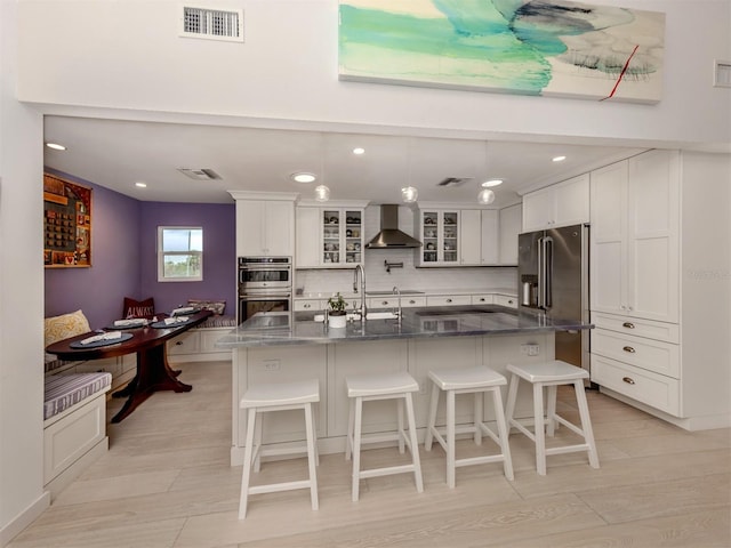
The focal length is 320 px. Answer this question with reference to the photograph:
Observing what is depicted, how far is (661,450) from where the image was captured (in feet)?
7.44

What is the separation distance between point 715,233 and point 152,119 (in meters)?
4.17

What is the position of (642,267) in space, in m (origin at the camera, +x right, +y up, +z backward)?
(2.44, 0.06, -2.80)

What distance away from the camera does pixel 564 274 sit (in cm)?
348

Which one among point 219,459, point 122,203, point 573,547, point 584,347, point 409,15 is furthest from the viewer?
point 122,203

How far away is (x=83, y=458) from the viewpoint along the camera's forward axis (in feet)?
6.86

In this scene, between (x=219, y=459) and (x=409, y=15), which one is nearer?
(x=409, y=15)

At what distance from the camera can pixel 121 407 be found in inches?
124

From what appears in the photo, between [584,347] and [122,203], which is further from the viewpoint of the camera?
[122,203]

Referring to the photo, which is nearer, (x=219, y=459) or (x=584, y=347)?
(x=219, y=459)

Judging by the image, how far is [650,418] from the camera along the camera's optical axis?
273 cm

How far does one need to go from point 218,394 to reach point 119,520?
1728 mm

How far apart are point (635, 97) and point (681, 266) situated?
138 cm

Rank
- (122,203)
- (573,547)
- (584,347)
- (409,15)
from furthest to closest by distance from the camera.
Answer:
(122,203) → (584,347) → (409,15) → (573,547)

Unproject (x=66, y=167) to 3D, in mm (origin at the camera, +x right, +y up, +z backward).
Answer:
(-3031, 1084, -3221)

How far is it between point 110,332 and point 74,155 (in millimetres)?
1665

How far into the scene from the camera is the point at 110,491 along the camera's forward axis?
1.91 metres

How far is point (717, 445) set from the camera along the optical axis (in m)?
2.32

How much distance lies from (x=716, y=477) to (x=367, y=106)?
314 centimetres

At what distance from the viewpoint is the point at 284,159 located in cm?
305

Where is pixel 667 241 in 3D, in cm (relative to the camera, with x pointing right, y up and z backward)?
(247, 27, -260)

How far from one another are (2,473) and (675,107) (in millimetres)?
4502

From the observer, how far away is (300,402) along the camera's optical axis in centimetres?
175
